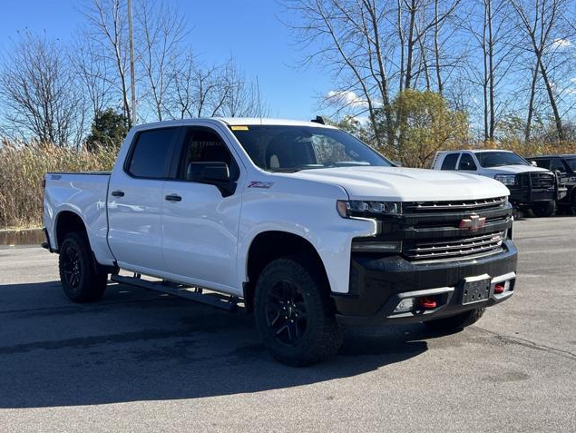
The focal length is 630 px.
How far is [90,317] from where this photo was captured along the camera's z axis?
22.4ft

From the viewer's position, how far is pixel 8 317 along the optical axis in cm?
685

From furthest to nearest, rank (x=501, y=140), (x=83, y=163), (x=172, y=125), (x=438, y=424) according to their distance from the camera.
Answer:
(x=501, y=140) > (x=83, y=163) > (x=172, y=125) > (x=438, y=424)

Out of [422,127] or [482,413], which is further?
[422,127]

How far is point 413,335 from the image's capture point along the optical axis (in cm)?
599

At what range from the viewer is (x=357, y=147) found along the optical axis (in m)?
6.31

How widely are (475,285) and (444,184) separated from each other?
0.79m

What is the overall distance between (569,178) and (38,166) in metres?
15.6

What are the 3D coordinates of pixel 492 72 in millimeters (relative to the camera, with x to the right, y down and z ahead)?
(11479, -8112, 35158)

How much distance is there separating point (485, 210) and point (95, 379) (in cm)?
330

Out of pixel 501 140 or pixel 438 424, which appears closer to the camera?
pixel 438 424

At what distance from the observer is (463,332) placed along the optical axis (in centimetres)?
606

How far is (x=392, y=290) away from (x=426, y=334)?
73.1 inches

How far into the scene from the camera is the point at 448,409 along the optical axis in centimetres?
413

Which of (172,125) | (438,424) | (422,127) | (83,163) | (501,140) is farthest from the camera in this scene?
(501,140)

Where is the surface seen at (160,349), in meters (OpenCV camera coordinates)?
(-1.15, 1.19, 5.61)

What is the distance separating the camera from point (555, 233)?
14341 mm

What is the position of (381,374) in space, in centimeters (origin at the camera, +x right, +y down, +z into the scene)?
(73, 123, 488)

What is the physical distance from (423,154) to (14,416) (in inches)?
763

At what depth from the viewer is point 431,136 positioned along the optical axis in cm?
2166

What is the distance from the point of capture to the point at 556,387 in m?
4.58

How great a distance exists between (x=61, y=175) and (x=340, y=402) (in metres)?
4.99

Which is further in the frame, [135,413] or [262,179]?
[262,179]
